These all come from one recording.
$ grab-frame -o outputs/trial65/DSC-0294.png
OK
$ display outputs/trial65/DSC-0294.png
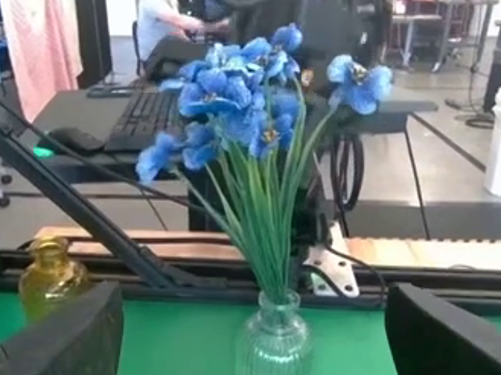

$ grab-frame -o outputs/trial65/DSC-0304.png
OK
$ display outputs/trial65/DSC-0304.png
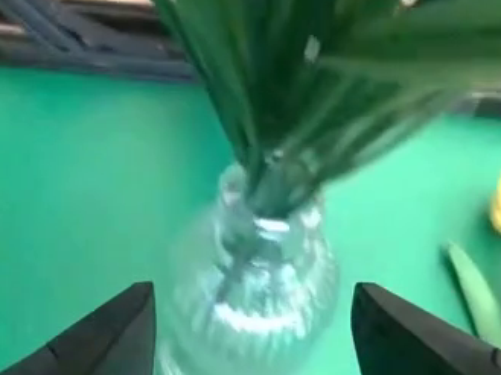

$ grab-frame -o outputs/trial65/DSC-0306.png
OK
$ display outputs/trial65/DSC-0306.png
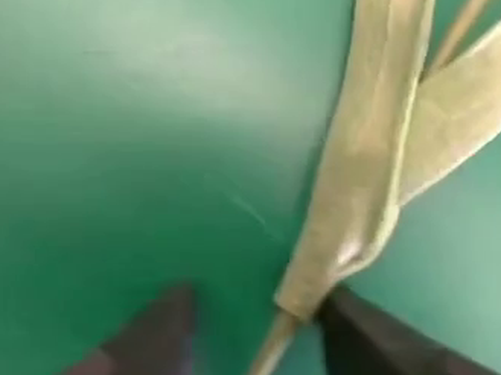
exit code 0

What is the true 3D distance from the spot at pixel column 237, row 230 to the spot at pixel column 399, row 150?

0.04 m.

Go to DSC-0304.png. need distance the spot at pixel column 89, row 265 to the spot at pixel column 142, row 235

0.03 m.

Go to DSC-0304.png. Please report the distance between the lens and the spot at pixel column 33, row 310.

0.24 m.

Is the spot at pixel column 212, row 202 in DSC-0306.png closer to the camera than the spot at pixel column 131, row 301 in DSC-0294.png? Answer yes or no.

Yes.

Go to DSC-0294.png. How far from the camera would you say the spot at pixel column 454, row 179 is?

3.32 m.

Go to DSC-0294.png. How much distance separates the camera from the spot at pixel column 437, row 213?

2.80 m.

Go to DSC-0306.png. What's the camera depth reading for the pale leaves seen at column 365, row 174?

0.10 m.

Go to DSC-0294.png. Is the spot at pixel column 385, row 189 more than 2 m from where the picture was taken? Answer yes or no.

Yes.

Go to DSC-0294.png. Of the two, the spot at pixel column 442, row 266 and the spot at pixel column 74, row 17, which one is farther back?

The spot at pixel column 74, row 17.

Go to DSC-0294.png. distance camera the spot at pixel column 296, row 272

0.56 m.

